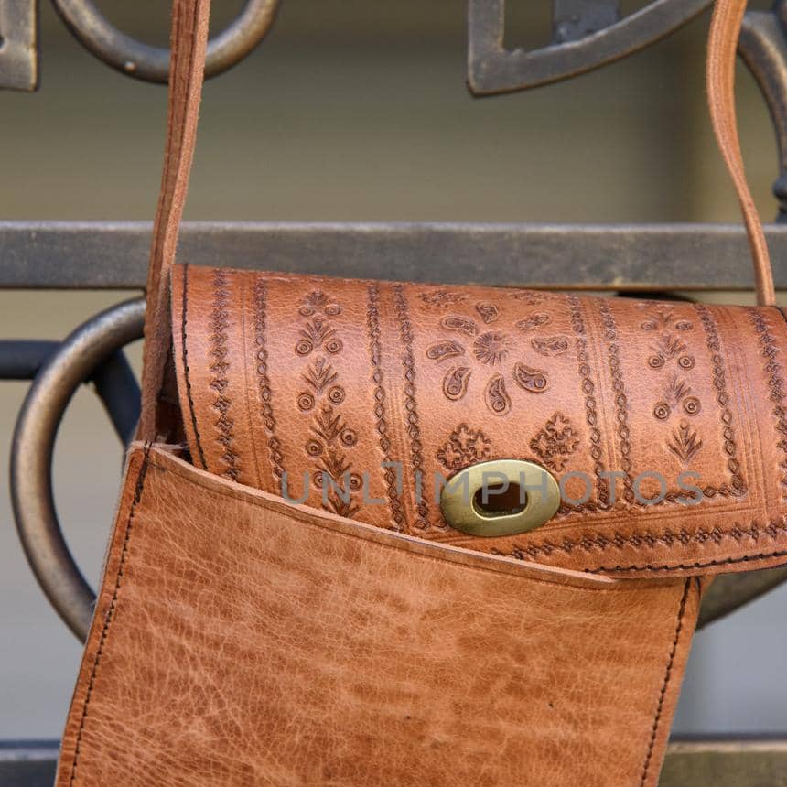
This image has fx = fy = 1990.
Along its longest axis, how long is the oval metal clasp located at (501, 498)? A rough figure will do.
Roughly 4 cm.
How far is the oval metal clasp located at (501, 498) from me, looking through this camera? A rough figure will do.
Roughly 61 cm.
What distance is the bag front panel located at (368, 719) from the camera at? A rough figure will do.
Roughly 61 cm.
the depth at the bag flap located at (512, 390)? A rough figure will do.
Roughly 60 cm.
